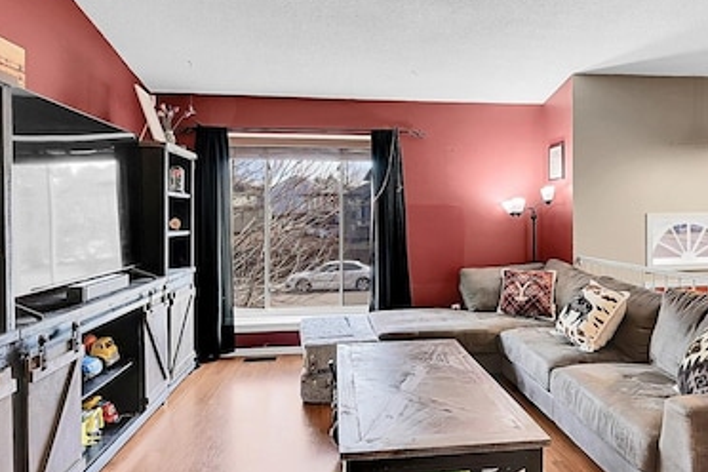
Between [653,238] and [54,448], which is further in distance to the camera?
[653,238]

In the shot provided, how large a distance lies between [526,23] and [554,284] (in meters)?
2.18

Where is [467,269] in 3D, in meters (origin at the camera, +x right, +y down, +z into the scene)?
(1.13, 0.32, 5.00)

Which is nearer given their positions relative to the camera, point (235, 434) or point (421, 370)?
point (421, 370)

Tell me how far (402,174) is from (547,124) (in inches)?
61.3

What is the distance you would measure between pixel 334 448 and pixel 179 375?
5.79ft

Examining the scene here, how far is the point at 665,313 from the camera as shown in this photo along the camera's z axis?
2965 mm

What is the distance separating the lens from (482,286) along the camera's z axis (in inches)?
188

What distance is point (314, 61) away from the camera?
4.28 meters

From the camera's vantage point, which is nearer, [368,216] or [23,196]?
[23,196]

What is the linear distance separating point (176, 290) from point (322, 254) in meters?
1.62

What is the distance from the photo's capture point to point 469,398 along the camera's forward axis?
2331 mm

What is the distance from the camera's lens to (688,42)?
12.3 feet

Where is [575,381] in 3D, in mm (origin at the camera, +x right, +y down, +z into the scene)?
(1229, 798, 2762)

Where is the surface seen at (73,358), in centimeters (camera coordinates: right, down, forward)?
(-130, 57, 259)

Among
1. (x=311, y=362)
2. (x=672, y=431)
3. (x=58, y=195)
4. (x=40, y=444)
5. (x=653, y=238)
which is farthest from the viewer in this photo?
(x=653, y=238)

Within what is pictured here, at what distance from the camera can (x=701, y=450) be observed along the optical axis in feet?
6.02

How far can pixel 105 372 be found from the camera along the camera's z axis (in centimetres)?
330

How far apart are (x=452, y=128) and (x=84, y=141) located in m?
3.30

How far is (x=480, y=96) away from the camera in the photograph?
4.98m

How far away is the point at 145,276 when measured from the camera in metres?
3.91

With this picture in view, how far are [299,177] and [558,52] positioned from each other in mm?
2707

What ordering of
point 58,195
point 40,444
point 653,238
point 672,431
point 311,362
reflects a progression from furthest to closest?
point 653,238 → point 311,362 → point 58,195 → point 40,444 → point 672,431
